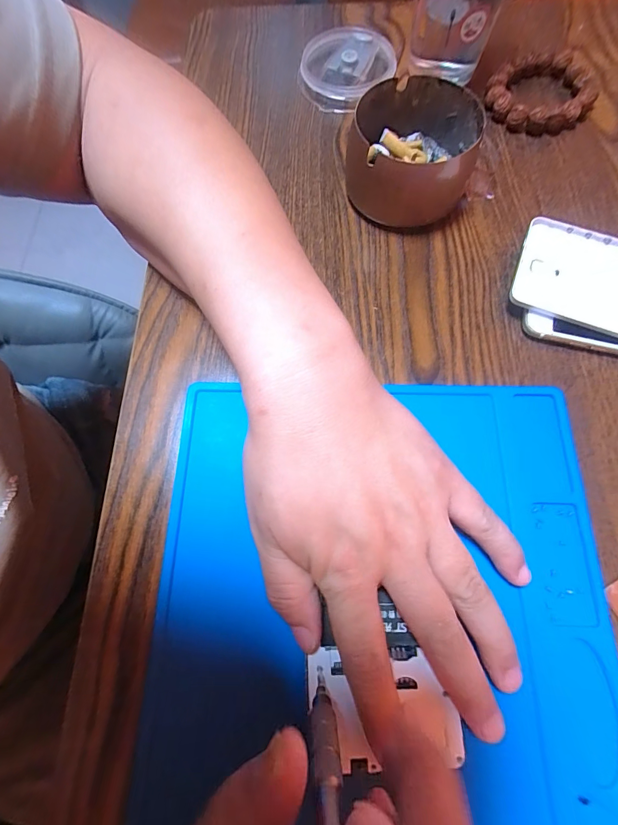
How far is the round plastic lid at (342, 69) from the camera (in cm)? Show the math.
Edge pixels: (299, 68), (396, 68)
Real size ≈ 8.4 cm
Apparent size = 396 - 299 = 97 px
Focal length ≈ 360 px
Distance from the camera = focal length · real size / apparent size = 360 · 8.4 / 97 = 31.2 cm
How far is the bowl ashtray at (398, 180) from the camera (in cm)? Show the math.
Edge pixels: (415, 75), (415, 228)
Real size ≈ 10.8 cm
Apparent size = 228 - 75 = 153 px
Distance from the camera = focal length · real size / apparent size = 360 · 10.8 / 153 = 25.4 cm
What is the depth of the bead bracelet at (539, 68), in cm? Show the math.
Edge pixels: (483, 93), (598, 93)
Real size ≈ 9.3 cm
Apparent size = 598 - 483 = 115 px
Distance from the camera = focal length · real size / apparent size = 360 · 9.3 / 115 = 29.1 cm
